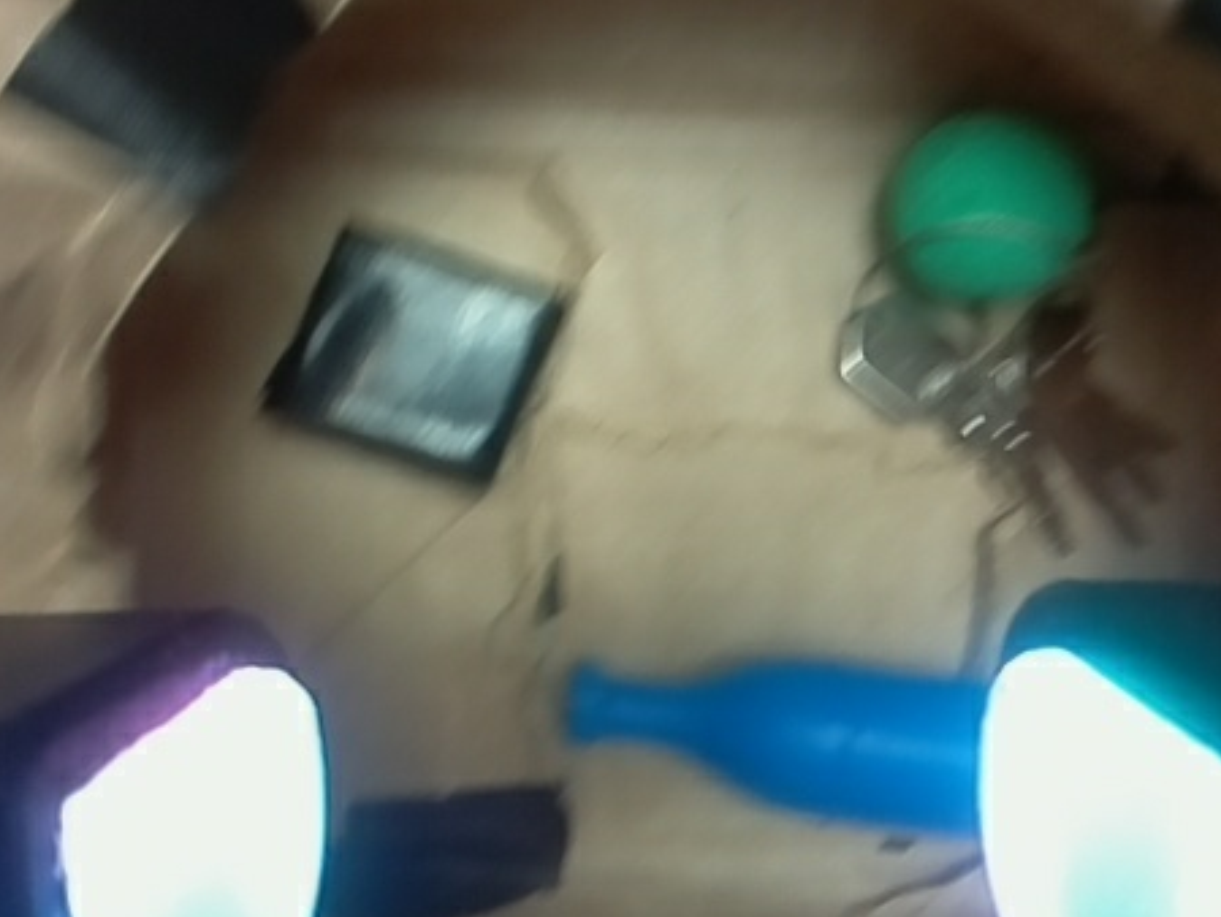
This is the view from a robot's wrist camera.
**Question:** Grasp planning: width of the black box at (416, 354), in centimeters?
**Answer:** 4.6

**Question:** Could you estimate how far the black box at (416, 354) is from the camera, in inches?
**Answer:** 6.8

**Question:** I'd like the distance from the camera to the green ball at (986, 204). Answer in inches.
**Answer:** 6.9

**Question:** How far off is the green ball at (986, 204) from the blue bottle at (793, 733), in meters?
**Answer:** 0.112

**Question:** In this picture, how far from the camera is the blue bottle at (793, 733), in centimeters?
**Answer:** 17.8

